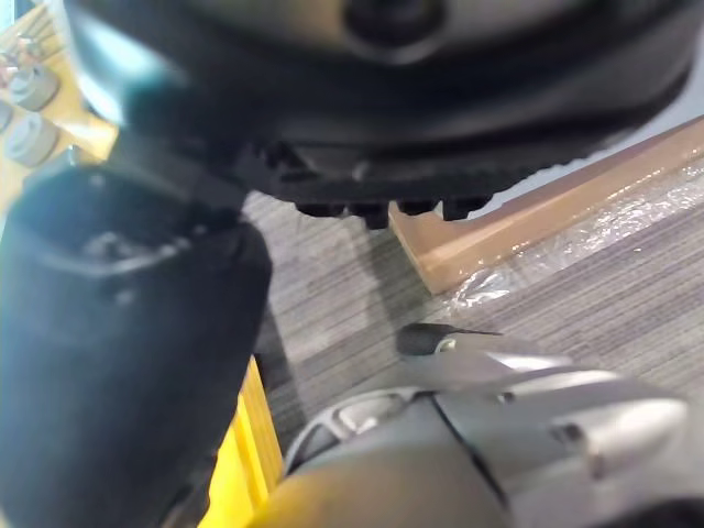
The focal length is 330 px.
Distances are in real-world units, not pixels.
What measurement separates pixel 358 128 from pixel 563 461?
148 mm

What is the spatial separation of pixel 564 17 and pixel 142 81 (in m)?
0.074

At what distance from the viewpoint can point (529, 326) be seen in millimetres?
587

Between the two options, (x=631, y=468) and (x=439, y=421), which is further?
(x=439, y=421)

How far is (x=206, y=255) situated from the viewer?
0.222 feet

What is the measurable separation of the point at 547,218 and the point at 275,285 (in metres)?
0.521

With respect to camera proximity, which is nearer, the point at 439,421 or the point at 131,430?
the point at 131,430

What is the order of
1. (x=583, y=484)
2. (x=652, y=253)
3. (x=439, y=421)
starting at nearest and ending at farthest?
(x=583, y=484) < (x=439, y=421) < (x=652, y=253)

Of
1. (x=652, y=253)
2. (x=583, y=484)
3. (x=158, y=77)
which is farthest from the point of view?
(x=652, y=253)

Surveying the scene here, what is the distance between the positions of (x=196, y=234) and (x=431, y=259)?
0.408 metres

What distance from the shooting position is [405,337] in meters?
0.631

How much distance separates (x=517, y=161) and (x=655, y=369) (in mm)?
666

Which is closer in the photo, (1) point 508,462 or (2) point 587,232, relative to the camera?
(1) point 508,462

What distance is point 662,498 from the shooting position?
0.357ft

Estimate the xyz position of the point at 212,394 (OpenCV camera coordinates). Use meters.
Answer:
(-0.029, 0.025, 0.068)

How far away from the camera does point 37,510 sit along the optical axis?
0.246ft

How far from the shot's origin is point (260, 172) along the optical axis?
0.201 feet

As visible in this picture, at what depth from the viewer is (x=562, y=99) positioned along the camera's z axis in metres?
0.061

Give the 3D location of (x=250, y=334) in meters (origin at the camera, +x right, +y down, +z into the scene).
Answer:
(-0.028, 0.017, 0.088)

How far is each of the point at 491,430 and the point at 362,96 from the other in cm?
16.6

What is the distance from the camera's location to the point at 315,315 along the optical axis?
683mm

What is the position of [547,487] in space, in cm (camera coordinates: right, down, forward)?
(6.8, 7.8, 12.0)

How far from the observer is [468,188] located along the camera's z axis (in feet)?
0.248
